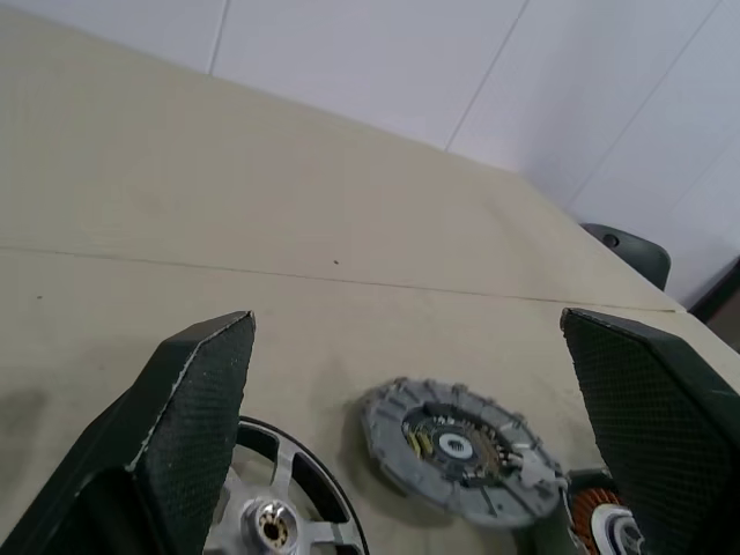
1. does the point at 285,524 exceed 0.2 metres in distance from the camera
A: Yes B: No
B
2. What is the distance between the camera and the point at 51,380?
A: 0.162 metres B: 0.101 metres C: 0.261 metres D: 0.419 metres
A
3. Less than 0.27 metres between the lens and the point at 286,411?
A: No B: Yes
B
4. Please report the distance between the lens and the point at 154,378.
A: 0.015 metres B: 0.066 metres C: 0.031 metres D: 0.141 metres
B
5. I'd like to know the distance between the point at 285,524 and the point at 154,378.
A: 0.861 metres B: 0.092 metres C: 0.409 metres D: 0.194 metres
B
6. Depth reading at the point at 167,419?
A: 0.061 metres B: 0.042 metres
A
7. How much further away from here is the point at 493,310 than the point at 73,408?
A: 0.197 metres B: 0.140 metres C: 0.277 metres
A
